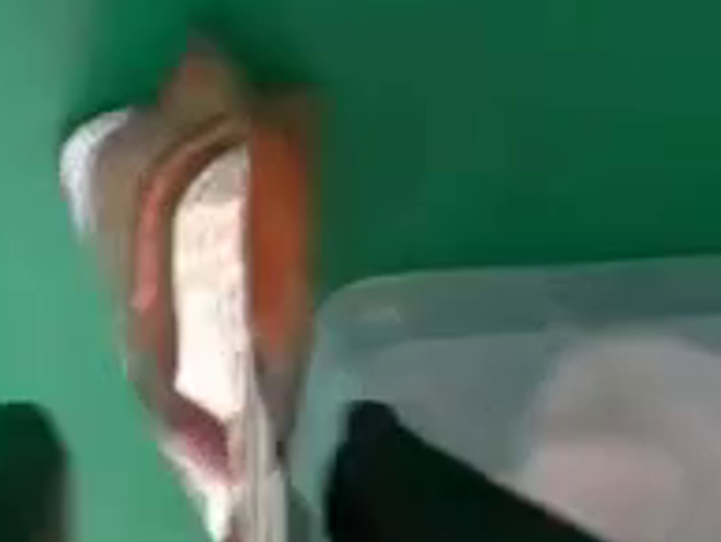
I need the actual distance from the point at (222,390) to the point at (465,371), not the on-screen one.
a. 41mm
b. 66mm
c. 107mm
b
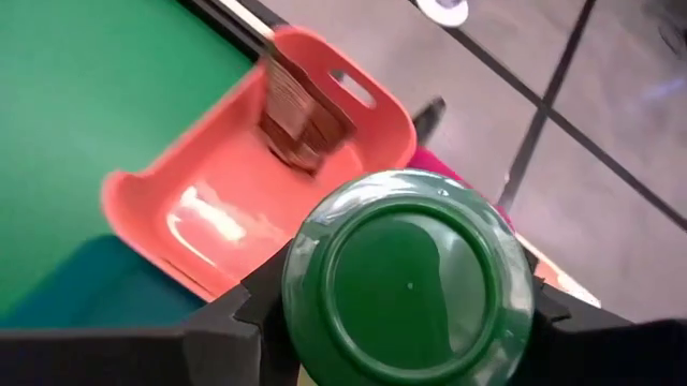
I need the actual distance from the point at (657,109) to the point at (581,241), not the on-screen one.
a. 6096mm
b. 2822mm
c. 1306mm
c
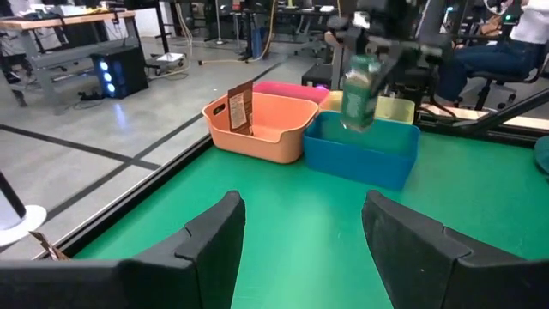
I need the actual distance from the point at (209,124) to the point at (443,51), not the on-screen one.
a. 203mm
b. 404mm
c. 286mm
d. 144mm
b
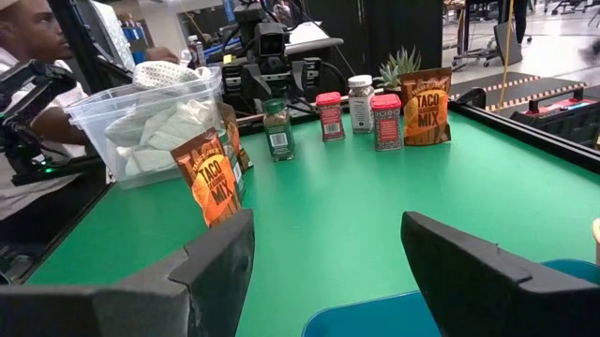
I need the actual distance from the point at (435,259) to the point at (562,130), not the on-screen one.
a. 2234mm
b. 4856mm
a
